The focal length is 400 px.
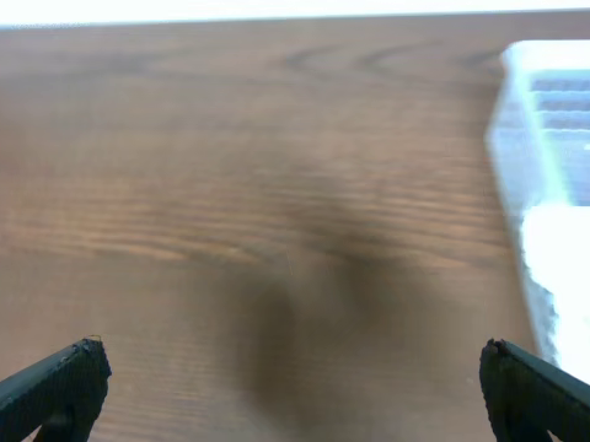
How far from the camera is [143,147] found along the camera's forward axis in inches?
15.45

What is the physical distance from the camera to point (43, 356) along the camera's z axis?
0.28 meters

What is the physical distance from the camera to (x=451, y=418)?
0.811 ft

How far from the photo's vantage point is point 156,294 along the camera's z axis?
30.4 cm

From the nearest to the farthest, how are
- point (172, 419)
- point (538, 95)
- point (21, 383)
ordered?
point (21, 383) < point (172, 419) < point (538, 95)

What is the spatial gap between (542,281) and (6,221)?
17.08 inches

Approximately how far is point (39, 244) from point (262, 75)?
0.28 metres

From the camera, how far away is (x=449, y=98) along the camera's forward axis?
404 millimetres

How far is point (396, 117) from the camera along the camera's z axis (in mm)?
394

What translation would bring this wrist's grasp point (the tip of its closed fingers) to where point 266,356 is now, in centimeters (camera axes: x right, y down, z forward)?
(-1.8, 5.9, 17.9)

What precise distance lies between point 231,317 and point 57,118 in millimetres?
309

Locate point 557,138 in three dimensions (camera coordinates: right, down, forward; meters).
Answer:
(0.237, -0.075, 0.361)

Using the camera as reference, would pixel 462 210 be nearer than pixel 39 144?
Yes

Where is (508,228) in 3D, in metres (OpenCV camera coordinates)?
(0.169, 0.006, 0.318)

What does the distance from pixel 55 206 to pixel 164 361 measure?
18.7cm

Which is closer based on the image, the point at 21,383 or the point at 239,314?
the point at 21,383

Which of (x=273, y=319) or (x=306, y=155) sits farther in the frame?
(x=306, y=155)

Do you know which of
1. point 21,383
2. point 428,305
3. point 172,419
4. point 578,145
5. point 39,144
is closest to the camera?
point 21,383

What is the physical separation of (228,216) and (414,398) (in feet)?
0.65

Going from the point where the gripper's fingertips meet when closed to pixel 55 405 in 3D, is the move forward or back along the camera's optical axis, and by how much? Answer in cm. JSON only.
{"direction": "back", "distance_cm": 1.8}

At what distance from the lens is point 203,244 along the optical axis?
32.6 centimetres

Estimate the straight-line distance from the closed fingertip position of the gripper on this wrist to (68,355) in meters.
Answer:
0.05

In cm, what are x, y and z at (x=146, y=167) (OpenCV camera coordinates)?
(-14.1, -5.1, 37.7)

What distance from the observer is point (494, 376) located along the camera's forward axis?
0.09m

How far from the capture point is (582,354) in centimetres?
26.1

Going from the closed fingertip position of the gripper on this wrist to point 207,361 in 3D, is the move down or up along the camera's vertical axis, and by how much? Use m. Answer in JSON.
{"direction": "down", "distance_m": 0.063}

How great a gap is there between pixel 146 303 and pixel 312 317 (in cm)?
12.6
